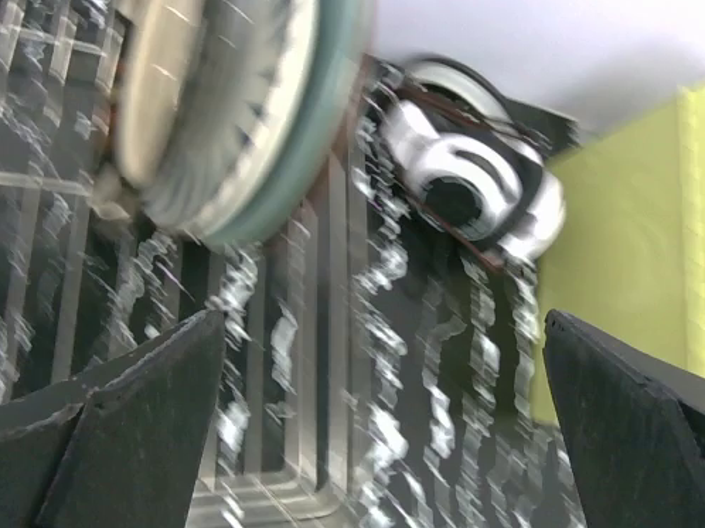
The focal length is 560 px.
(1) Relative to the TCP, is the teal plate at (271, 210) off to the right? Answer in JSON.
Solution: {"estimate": false}
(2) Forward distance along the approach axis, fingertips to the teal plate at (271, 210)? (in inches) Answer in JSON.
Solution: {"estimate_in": 4.8}
